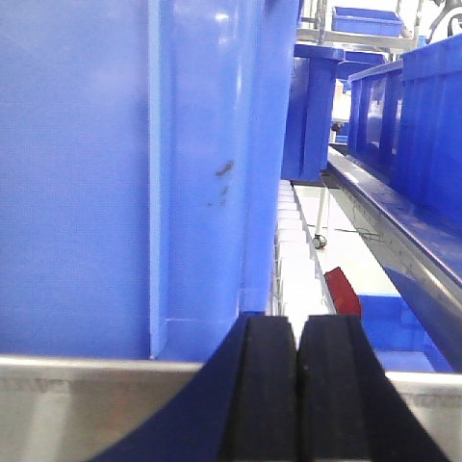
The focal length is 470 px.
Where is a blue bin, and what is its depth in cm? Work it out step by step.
Pixel: (315, 64)
Opposite edges: (305, 180), (320, 46)
Span in the image = √((320 - 305)² + (180 - 46)²) = 135 px
Real span ≈ 17.8 cm
Depth = focal length × real span / span in the image = 470 × 17.8 / 135 = 62.0 cm
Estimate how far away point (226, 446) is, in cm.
6.6
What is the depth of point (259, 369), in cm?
8.8
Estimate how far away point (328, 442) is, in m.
0.068
